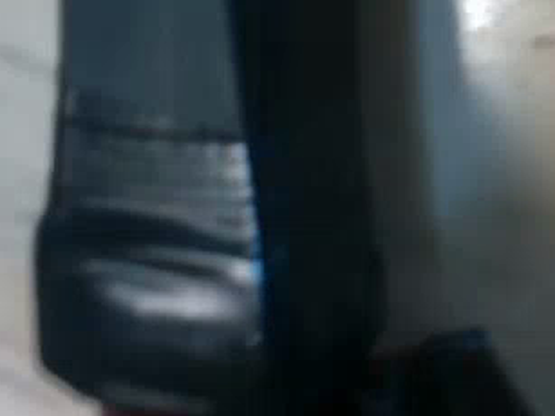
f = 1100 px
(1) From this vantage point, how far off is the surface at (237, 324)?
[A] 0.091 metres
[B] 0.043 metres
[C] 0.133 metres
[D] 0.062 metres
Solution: [A]
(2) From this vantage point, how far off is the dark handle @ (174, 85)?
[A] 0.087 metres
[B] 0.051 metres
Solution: [A]
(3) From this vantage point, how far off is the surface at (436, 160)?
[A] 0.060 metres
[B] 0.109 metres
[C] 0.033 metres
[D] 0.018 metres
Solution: [B]
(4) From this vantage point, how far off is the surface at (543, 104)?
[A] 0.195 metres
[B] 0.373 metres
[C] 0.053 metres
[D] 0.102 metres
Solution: [D]
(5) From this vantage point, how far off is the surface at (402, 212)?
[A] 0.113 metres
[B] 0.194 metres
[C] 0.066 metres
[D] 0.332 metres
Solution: [A]
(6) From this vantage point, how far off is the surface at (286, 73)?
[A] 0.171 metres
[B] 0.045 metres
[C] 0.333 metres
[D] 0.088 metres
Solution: [D]
